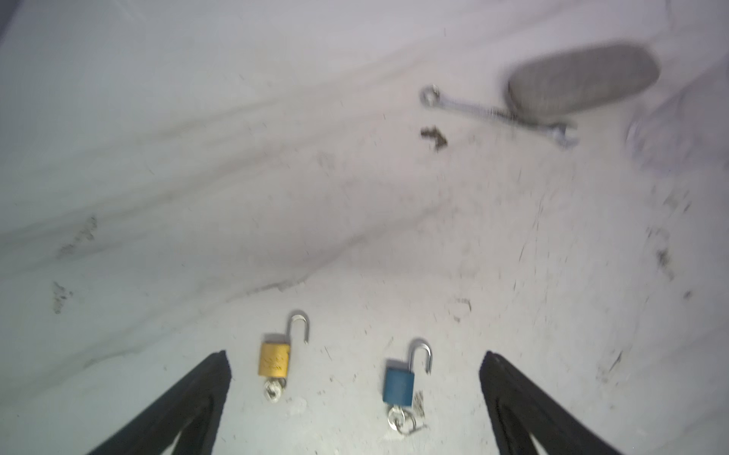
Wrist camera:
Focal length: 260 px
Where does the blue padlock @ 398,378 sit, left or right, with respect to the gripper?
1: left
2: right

2

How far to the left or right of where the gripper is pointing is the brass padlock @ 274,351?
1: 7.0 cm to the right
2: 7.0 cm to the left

2

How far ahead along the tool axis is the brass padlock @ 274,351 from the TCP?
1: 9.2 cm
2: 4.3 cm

1

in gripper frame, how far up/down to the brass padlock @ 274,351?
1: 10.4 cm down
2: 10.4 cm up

1

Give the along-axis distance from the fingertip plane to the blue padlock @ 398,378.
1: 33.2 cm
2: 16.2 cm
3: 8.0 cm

3

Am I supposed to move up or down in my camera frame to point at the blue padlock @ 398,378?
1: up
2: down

2

